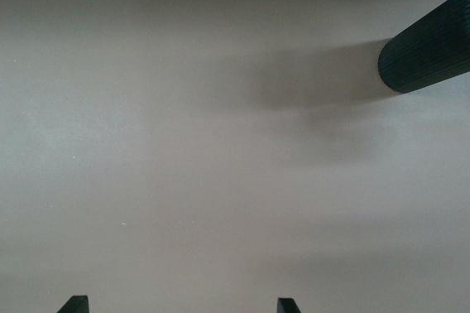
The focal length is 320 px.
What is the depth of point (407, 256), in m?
0.570
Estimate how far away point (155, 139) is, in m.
0.556
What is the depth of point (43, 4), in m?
0.538
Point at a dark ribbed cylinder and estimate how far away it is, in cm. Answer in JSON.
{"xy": [429, 55], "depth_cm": 41.1}
